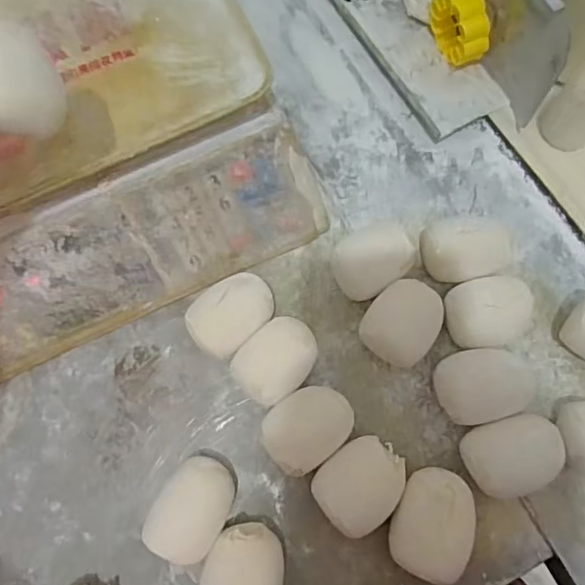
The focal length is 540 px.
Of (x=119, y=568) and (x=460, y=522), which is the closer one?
(x=460, y=522)

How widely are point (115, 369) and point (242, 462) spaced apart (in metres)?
0.124

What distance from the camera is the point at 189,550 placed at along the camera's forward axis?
358mm

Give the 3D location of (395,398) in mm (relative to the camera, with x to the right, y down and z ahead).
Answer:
(77, 79, 404)

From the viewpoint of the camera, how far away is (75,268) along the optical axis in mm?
400

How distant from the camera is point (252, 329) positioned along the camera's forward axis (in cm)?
39.4

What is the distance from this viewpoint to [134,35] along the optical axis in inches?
15.71

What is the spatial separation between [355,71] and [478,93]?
0.369ft

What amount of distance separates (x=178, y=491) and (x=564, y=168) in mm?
393

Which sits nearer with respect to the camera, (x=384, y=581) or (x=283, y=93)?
(x=384, y=581)

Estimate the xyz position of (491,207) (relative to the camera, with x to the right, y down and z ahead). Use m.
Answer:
(0.170, -0.072, 0.454)

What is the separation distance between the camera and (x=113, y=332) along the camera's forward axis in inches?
17.13

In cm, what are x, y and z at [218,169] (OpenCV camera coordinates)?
(-5.3, -9.0, 39.7)

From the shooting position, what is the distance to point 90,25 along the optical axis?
1.318 feet

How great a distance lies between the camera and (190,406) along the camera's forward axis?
16.45 inches

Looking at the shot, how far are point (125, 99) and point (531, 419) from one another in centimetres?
35.8

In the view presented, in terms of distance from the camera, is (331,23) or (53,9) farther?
(331,23)

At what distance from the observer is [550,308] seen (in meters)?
0.422

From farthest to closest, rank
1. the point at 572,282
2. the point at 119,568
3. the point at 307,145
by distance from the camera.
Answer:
the point at 307,145
the point at 572,282
the point at 119,568

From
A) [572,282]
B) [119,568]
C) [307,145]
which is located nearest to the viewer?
[119,568]

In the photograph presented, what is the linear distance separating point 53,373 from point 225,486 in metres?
0.167

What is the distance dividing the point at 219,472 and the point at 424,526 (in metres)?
0.140

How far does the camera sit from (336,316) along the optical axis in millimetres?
427
